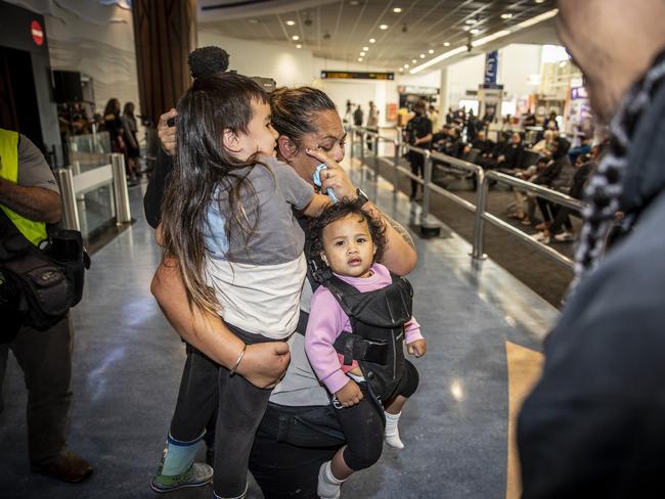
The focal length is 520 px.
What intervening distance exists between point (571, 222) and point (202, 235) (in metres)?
7.54

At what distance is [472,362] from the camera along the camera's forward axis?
329 cm

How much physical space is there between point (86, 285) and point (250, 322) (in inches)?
153

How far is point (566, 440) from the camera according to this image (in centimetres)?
38

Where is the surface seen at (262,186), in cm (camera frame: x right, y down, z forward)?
(-17, -15, 123)

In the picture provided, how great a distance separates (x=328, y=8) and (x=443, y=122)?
1540cm

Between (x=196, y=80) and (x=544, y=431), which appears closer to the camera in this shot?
(x=544, y=431)

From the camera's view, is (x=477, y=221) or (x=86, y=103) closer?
(x=477, y=221)

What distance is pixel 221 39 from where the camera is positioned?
22.3 m

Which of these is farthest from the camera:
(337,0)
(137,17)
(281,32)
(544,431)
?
(281,32)

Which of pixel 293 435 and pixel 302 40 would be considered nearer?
pixel 293 435

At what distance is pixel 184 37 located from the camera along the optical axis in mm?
9695

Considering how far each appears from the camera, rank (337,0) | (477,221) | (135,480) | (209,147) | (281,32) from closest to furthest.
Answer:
(209,147) < (135,480) < (477,221) < (337,0) < (281,32)

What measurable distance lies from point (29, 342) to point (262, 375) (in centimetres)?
134

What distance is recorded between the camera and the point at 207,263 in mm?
1266

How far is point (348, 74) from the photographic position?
29906mm

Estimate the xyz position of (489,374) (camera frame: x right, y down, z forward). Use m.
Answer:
(0.95, 0.75, 3.13)

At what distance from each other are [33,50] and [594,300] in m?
9.63

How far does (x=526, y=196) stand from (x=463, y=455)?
674 cm

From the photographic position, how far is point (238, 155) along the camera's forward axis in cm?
131

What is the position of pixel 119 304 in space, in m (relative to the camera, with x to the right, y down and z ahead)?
(-1.72, 0.44, 4.21)

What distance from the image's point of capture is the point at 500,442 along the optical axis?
2504 mm

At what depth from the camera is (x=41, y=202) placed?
200 cm
